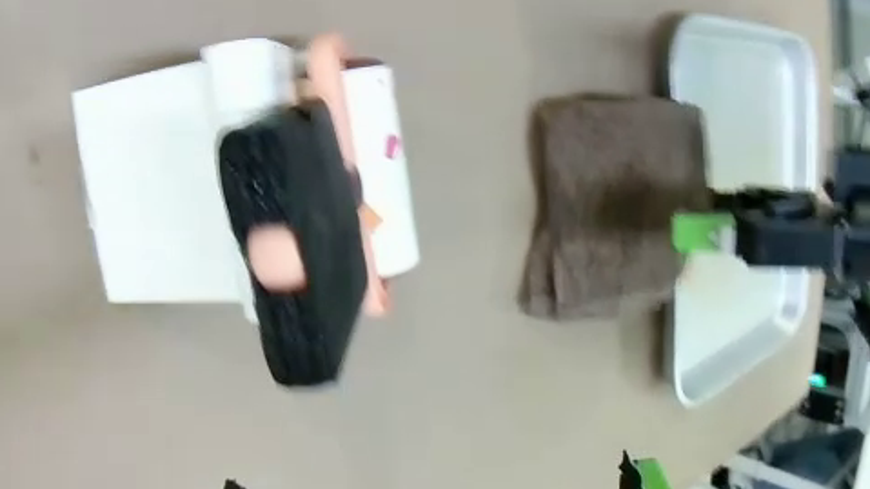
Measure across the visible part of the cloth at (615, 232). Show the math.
Actual size ≈ 14.7 cm
Edges: (609, 315), (625, 99)
Size in the image = √((625 - 609)² + (315 - 99)²) = 217 px
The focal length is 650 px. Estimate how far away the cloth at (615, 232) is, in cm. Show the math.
Depth = focal length · actual size / size in the image = 650 · 14.7 / 217 = 44.0 cm
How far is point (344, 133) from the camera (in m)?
0.270
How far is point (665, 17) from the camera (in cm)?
49.8
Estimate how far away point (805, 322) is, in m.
0.823
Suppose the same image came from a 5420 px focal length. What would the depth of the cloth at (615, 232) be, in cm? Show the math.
Depth = focal length · actual size / size in the image = 5420 · 14.7 / 217 = 367.2 cm
